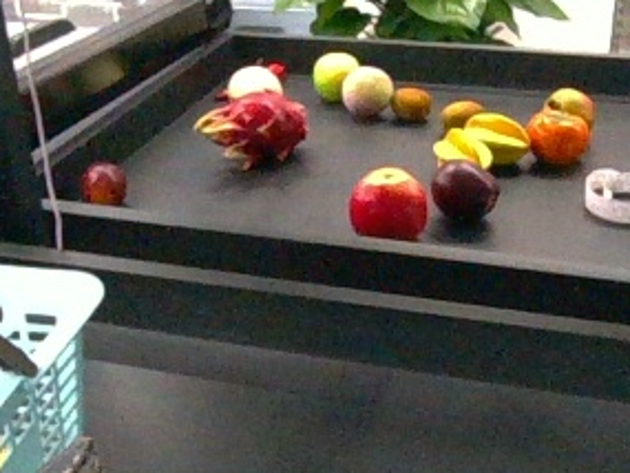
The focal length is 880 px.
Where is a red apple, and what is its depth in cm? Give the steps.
Location: (390, 197)
Edge pixels: (350, 203), (427, 203)
Size in pixels = 427 − 350 = 77 px
Actual size ≈ 9.2 cm
Depth = focal length × actual size ÷ size in pixels = 880 × 9.2 ÷ 77 = 105.1 cm
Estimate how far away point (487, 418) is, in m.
0.775
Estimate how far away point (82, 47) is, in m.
1.332
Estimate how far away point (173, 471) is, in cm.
72.6
